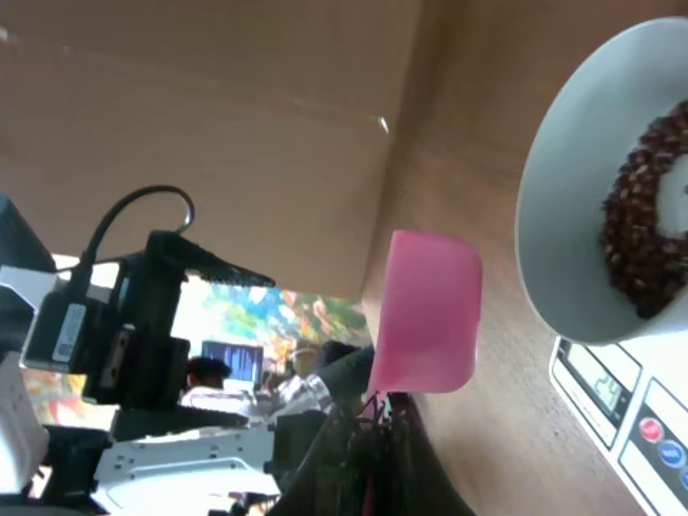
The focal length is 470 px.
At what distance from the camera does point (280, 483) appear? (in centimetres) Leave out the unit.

49

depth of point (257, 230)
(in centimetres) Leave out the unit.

103

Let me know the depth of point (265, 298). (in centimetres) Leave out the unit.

289

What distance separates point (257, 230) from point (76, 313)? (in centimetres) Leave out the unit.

77

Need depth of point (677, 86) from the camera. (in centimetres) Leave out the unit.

18

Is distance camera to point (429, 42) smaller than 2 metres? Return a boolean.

True

